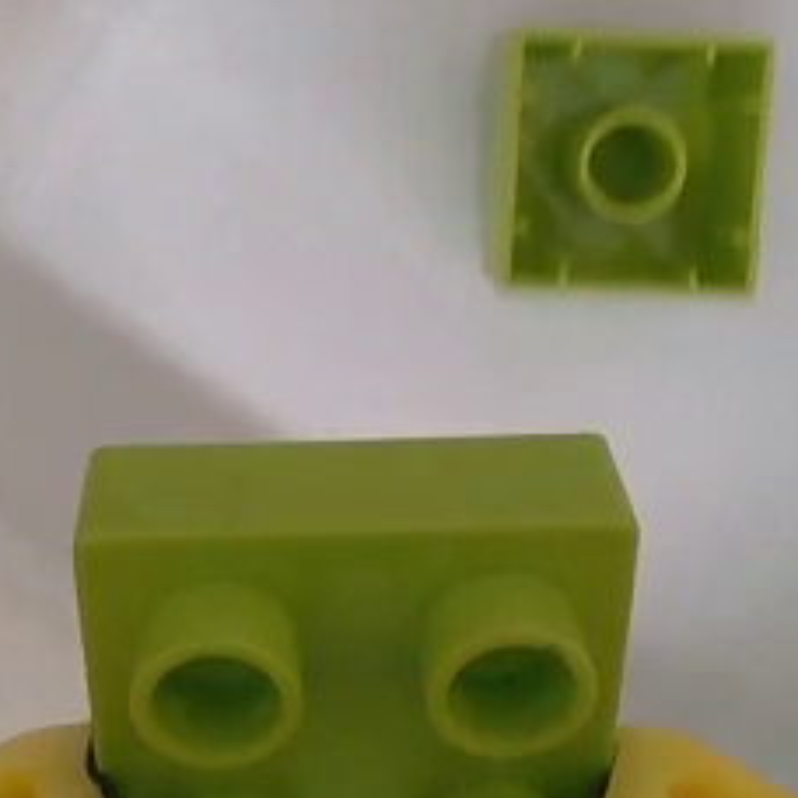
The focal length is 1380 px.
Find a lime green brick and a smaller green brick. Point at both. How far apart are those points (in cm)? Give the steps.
Lime green brick: at (348, 642), depth ≈ 7.9 cm
Smaller green brick: at (638, 134), depth ≈ 16.8 cm
Difference in the image plane ≈ 5.4 cm
Depth difference = 16.8 - 7.9 = 8.9 cm
Straight-line distance = √(difference in the image plane² + depth difference²) = √(5.4² + 8.9²) = 10.4 cm
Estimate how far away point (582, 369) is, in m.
0.193
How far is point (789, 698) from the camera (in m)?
0.196
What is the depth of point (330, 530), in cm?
7.7
